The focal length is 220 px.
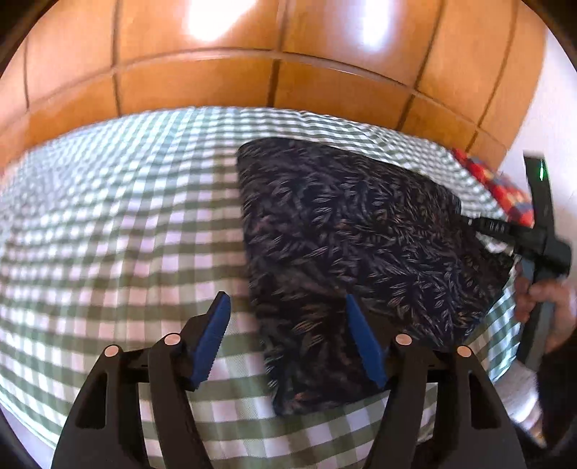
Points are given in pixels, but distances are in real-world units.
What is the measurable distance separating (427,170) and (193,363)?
459 millimetres

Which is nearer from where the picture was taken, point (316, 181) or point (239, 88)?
point (316, 181)

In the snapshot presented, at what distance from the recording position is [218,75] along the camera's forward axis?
367mm

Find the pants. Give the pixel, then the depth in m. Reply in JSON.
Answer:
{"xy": [360, 245], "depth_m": 0.146}

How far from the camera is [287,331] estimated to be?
0.100 m

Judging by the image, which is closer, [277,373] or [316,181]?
[277,373]

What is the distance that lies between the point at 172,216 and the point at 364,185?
180mm

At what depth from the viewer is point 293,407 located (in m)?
0.077

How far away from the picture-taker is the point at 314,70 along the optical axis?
391 mm

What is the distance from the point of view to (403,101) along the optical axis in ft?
1.500

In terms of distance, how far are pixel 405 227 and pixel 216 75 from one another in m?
0.473

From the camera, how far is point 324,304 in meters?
0.111

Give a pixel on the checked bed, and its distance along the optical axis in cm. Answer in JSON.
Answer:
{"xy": [119, 224], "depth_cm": 17.5}

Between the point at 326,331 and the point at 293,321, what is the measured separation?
1.7 cm

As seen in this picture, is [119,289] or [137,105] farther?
[137,105]

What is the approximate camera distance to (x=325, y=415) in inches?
4.09

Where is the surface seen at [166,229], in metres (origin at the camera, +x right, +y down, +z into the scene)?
(-0.111, -0.009, 0.180)

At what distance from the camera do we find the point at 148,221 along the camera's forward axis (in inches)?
7.19

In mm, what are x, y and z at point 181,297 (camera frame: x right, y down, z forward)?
(-76, 41, 141)
